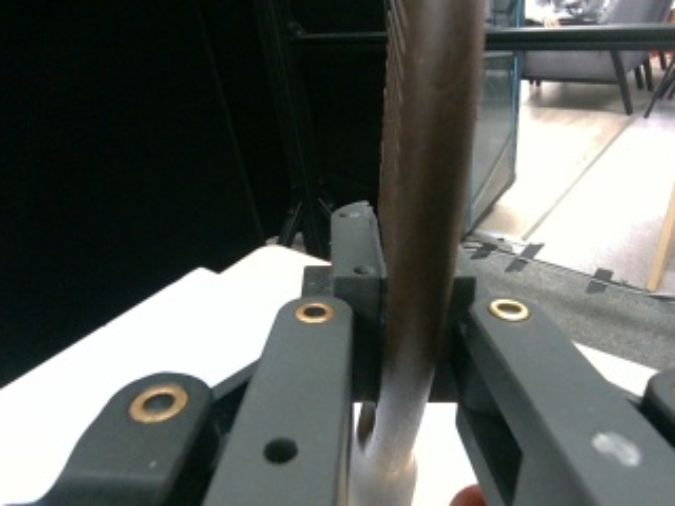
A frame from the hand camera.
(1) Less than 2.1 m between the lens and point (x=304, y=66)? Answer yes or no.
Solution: yes
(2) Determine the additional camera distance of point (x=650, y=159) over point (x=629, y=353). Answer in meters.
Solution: 0.95 m
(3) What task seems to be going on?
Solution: Gripping an upright brown object
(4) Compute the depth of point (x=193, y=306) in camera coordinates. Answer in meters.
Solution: 0.49 m
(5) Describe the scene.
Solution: A dark grey gripper with brass-ringed holes is around an upright brown, rod-like object that looks paler near the bottom. A white surface lies below, with a black backdrop on the left. At the upper right, a brightly lit floor and grey seating are visible beyond a dark frame.
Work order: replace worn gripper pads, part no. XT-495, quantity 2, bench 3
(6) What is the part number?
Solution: XT-495
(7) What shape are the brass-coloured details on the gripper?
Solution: Rings
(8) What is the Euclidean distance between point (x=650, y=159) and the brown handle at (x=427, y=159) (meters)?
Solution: 2.66 m
